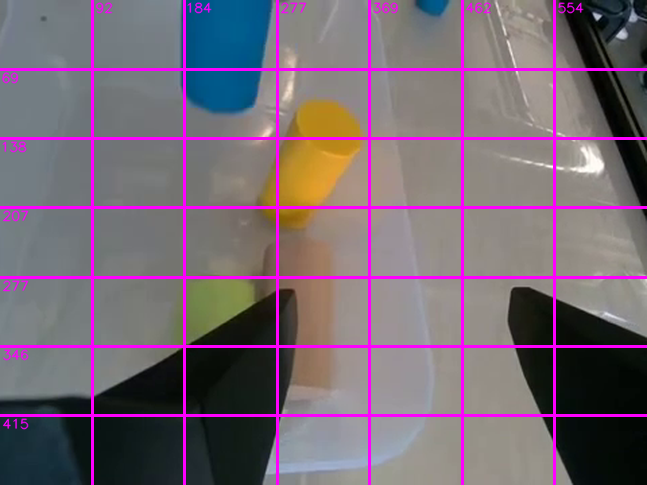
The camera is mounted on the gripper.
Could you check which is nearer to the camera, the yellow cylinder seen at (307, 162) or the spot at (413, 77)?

yellow cylinder seen at (307, 162)

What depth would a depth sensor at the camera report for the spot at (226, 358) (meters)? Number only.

0.07

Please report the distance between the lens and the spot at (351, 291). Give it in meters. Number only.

0.22

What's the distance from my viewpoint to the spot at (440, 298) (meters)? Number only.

0.24

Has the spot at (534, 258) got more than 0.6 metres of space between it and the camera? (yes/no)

no

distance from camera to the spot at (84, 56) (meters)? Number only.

0.24

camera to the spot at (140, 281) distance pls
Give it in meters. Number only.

0.19

